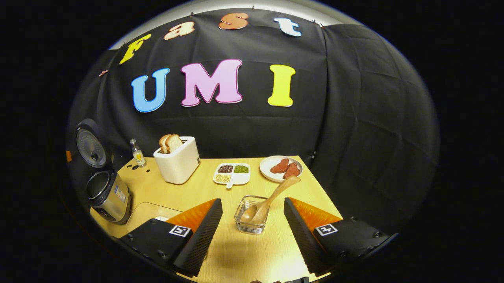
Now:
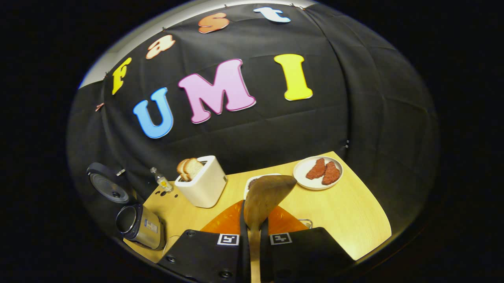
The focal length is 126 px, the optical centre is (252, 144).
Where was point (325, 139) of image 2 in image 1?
[294, 146]
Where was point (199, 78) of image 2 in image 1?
[201, 67]
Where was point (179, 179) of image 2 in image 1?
[158, 151]
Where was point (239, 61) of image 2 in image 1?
[240, 62]
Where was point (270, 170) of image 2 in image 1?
[239, 161]
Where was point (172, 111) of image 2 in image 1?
[166, 91]
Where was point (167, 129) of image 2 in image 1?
[156, 106]
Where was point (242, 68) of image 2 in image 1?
[240, 68]
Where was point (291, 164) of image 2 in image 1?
[259, 158]
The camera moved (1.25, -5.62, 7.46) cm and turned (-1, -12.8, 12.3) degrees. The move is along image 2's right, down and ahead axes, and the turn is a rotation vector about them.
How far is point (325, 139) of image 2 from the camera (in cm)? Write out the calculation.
Match in image 1: (294, 146)
Lens distortion: too large to triangulate
Depth ≈ 68.0 cm
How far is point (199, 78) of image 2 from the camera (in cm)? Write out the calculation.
Match in image 1: (201, 67)
Lens distortion: too large to triangulate
Depth ≈ 52.7 cm
